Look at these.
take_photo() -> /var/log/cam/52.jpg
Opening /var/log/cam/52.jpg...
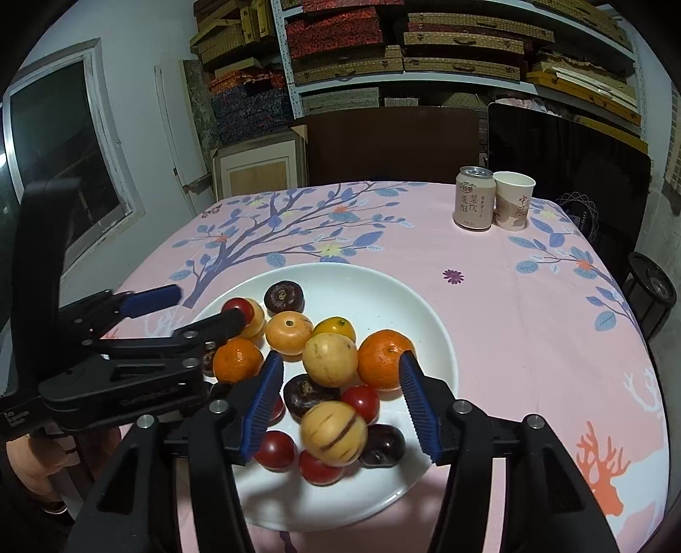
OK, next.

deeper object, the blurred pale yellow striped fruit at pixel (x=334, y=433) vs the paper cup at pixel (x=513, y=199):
The paper cup.
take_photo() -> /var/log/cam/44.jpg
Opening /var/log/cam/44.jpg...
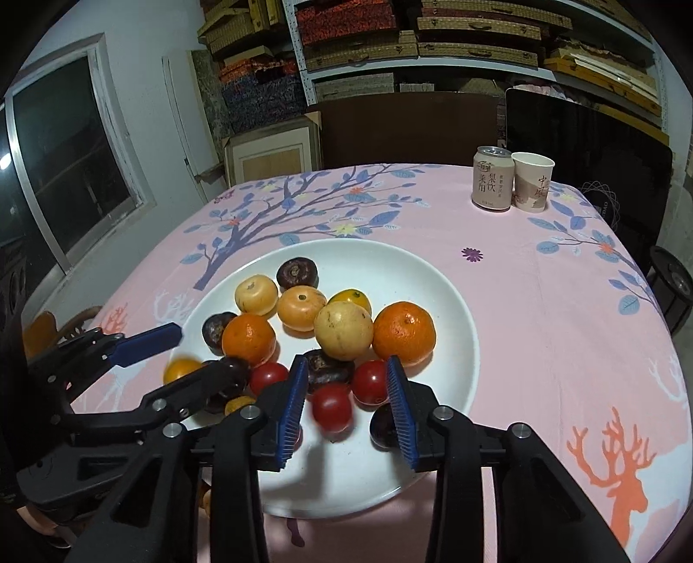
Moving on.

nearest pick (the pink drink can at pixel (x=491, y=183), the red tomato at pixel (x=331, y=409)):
The red tomato.
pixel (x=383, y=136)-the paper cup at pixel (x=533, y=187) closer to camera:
The paper cup at pixel (x=533, y=187).
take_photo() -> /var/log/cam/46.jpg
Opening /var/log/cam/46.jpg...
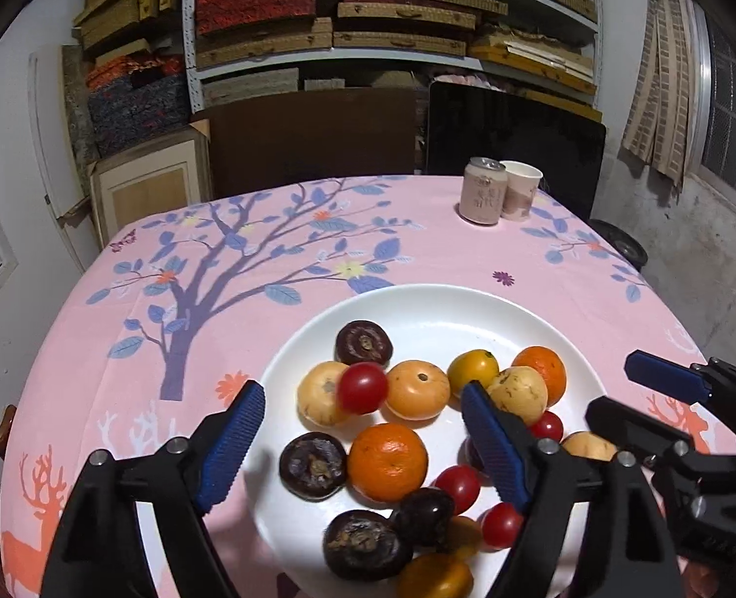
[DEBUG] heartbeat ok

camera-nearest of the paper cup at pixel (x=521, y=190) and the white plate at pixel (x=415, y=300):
The white plate.
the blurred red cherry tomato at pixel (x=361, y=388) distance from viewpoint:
160 mm.
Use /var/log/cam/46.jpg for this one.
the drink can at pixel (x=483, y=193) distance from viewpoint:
378 mm.
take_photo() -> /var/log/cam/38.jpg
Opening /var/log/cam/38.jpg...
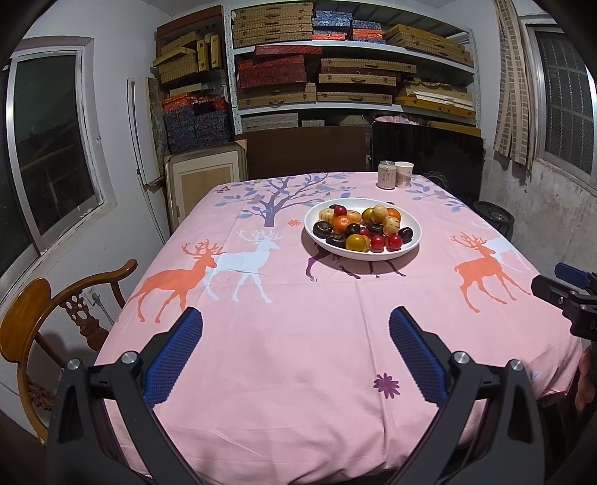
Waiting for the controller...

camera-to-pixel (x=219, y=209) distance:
640 mm.
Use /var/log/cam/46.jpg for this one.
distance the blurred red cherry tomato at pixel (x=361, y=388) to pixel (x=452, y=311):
123 mm.
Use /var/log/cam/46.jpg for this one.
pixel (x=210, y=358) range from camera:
231 mm.
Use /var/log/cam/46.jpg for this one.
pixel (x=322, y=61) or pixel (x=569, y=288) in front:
Pixel (x=569, y=288).
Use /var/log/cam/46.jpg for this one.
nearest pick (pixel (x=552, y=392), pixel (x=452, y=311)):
Pixel (x=552, y=392).
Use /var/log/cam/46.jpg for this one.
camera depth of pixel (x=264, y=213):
430 mm.
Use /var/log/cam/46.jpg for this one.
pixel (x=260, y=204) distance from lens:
448 mm.
